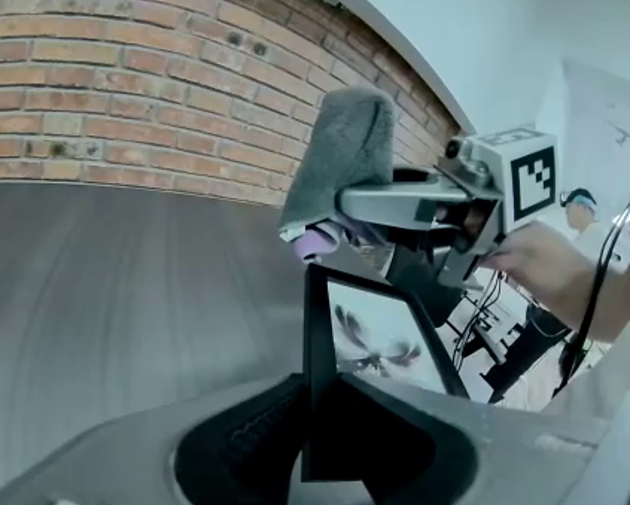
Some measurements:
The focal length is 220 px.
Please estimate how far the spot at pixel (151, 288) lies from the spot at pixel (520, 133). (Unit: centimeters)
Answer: 49.1cm
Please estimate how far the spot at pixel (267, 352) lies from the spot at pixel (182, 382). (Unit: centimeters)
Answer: 12.1cm
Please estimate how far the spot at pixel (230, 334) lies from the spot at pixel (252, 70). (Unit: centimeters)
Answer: 66.6cm
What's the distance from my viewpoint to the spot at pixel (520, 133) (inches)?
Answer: 5.7in
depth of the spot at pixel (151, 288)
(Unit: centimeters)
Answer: 30.4cm
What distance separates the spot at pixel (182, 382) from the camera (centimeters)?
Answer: 21.6cm
